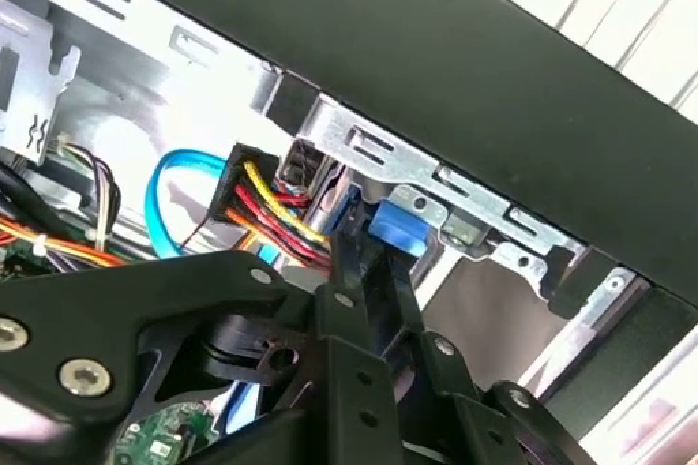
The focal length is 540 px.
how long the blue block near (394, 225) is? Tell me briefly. 0.6 inches or so.
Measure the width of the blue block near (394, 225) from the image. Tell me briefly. 0.4 inches or so.
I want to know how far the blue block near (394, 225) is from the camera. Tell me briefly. I'd say 6.0 inches.
